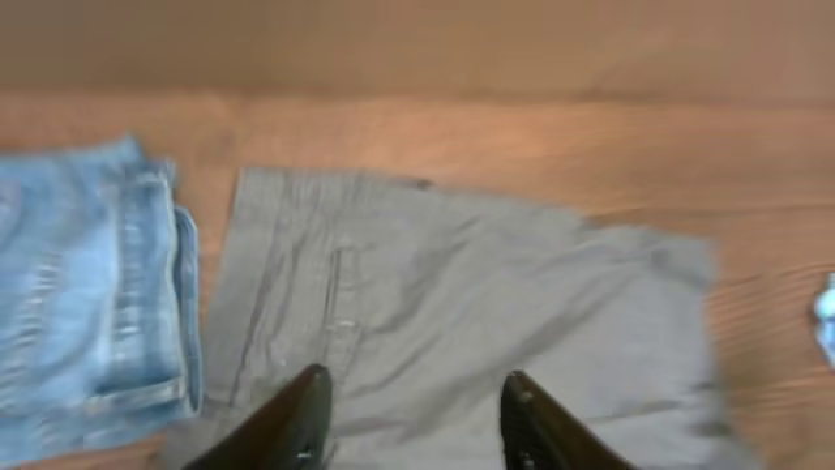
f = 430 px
Question: Give the horizontal offset in the image from the fingertips to the denim shorts located at (99, 354).
Answer: Left by 196 mm

Question: How far does the hand have to reach forward to get level with the denim shorts located at (99, 354)?
Answer: 129 mm

Question: The grey cloth located at (410, 282) — how far ahead of the fingertips along the approach axis?
Answer: 275 mm

